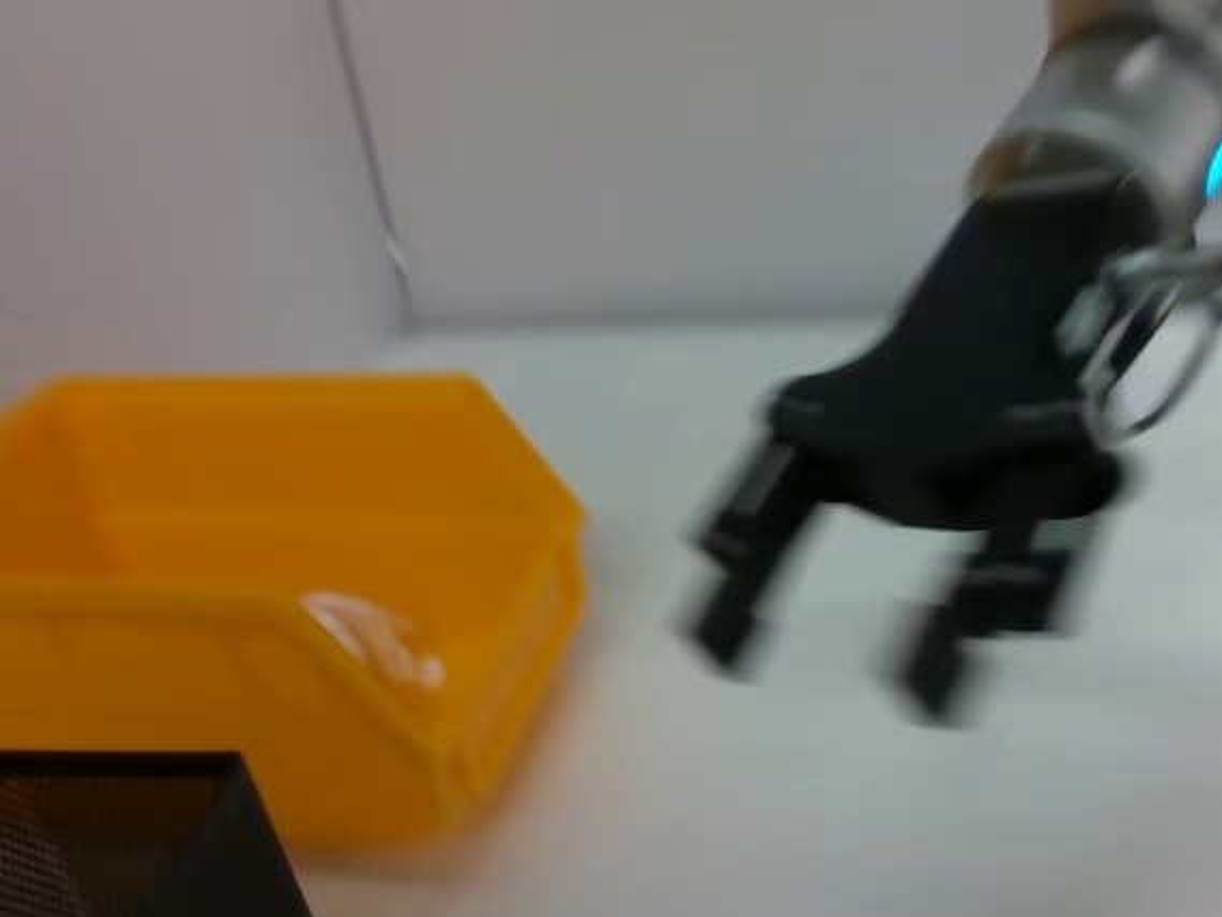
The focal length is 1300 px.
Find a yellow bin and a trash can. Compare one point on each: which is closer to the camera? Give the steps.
Yellow bin: at (175, 510), depth ~ 51.6 cm
Trash can: at (155, 913), depth ~ 27.7 cm
Compare the depths: 27.7 < 51.6
Closer: trash can
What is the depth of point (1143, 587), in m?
0.493
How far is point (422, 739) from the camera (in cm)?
37.2
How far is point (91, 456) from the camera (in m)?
0.513
